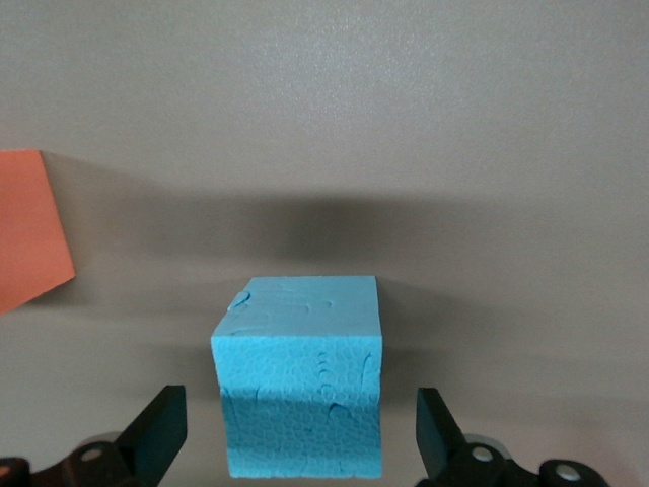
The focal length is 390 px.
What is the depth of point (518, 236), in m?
0.179
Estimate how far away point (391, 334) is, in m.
0.195
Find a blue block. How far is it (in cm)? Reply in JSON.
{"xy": [298, 342], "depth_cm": 13.0}
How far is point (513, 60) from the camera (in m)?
0.160
